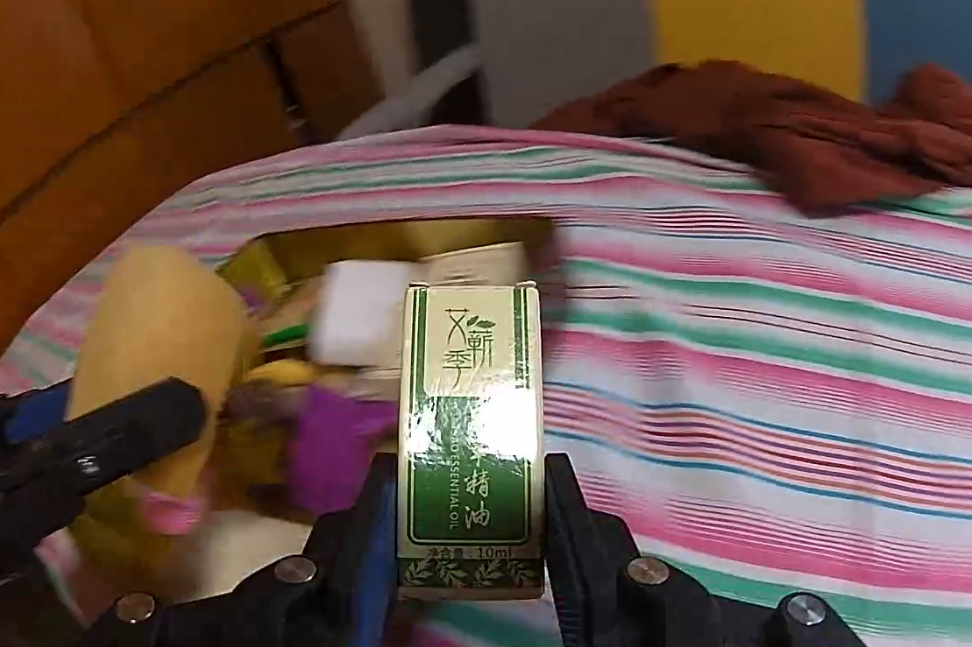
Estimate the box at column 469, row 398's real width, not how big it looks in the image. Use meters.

About 0.030 m, judging by the image.

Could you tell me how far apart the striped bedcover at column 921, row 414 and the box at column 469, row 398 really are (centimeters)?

Somewhere around 24.0 cm.

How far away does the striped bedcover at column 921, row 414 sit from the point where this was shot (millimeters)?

It's roughly 194 mm from the lens.

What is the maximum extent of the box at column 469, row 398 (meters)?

I make the box at column 469, row 398 about 0.069 m.

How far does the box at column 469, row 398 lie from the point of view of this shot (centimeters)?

Maybe 11.5 cm.

